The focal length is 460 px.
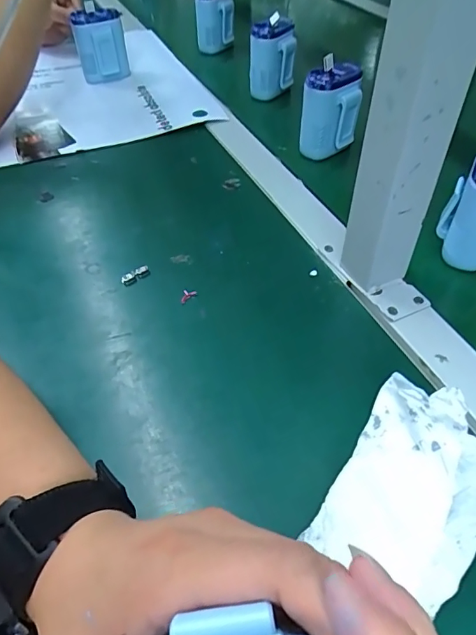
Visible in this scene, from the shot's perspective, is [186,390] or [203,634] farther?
[186,390]

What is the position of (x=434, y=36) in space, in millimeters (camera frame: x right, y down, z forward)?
(99, -141, 237)

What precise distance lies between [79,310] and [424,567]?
29.1cm

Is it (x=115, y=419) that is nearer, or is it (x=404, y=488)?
(x=404, y=488)

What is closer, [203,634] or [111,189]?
[203,634]

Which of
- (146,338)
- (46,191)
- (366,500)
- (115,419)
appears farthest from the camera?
(46,191)

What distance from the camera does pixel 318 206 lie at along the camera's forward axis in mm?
664

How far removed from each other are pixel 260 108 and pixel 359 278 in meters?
0.39

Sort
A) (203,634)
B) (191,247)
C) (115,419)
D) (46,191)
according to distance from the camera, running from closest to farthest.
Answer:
(203,634) < (115,419) < (191,247) < (46,191)

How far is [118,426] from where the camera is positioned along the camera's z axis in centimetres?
29.2

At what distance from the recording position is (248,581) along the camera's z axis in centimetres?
12.6

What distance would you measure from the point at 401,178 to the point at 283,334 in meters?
0.13

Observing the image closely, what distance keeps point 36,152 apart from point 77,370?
0.37 meters

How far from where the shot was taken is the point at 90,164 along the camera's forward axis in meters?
0.53

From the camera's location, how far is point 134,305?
0.37 m

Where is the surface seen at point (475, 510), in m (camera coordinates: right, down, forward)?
(0.126, 0.103, 0.244)

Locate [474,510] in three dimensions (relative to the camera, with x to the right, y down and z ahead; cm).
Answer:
(12.6, 10.3, 24.4)

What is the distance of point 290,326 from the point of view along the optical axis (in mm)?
341

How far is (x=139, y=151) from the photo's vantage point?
55.2 cm

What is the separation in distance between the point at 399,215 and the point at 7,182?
422mm

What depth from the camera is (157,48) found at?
2.317 ft

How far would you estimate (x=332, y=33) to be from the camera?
1063 mm

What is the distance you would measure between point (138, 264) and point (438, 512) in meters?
0.29
